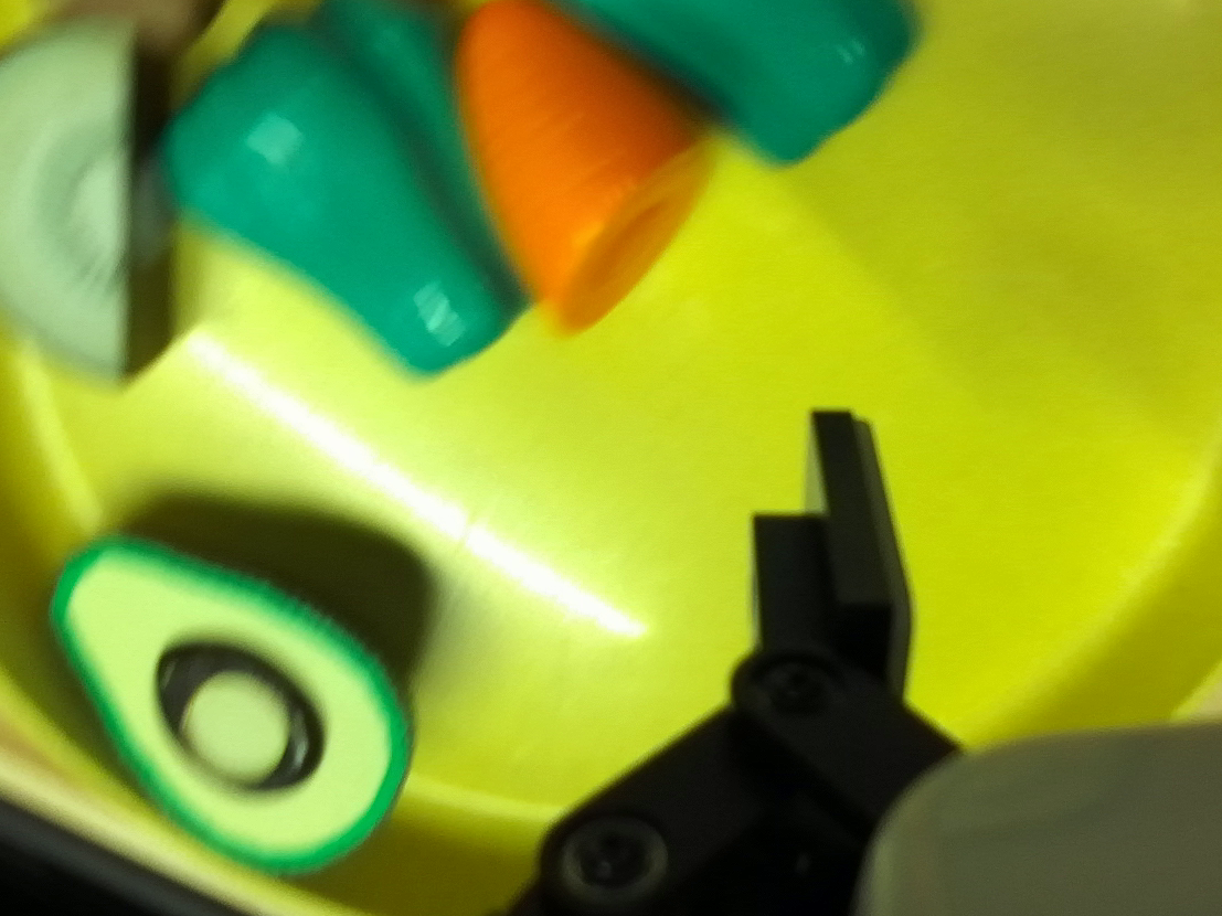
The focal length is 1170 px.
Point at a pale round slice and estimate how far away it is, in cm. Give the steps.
Pixel: (48, 200)
Edges: (36, 346), (39, 28)
Apparent span = √((39 - 36)² + (346 - 28)²) = 318 px
Real span ≈ 4.6 cm
Depth = focal length × real span / apparent span = 1170 × 4.6 / 318 = 16.9 cm
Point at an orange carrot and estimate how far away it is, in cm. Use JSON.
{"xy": [563, 144], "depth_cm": 16.6}
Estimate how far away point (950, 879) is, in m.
0.070
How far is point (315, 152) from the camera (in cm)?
16.6
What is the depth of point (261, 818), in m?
0.205
